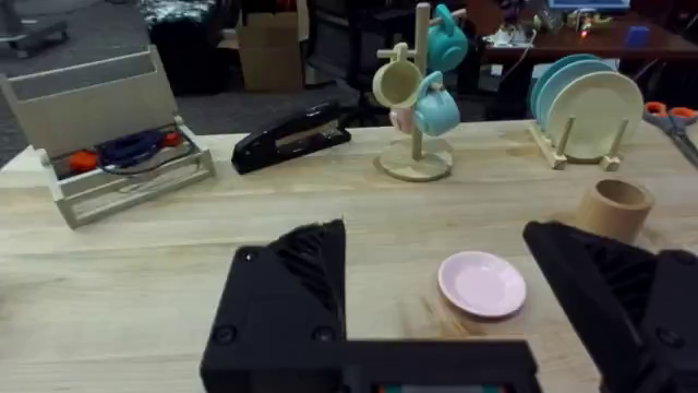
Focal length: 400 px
- From the camera's point of view, which is nearer: point (588,36) or point (236,85)? Answer in a sentence.
- Comparing point (588,36) and point (236,85), the smaller distance from the camera belongs to point (588,36).
- From the camera's point of view, which is nearer: point (474,48) or point (664,182)? Answer in a sentence.
- Comparing point (474,48) and point (664,182), the smaller distance from the camera belongs to point (664,182).
- From the camera's point of view, which is nearer: point (81,52) or point (658,81)? Answer in a sentence.
- Comparing point (81,52) and point (658,81), the smaller distance from the camera belongs to point (658,81).
- So how far away from us is point (544,127) in this picture? Roughly is fine. Answer in a sentence.
- The depth of point (544,127) is 0.6 m.
- Tell me the distance between point (81,52) and point (236,85). Roughly is fine. Answer in a sentence.
- The estimated distance from point (236,85) to point (81,52) is 2.0 m.
- Estimate how far point (588,36) lies from point (664,182) in the physical scene. Roughly is fine. Answer in a sentence.
- Measured in 3D, the distance from point (664,182) to point (588,36) is 1.2 m.
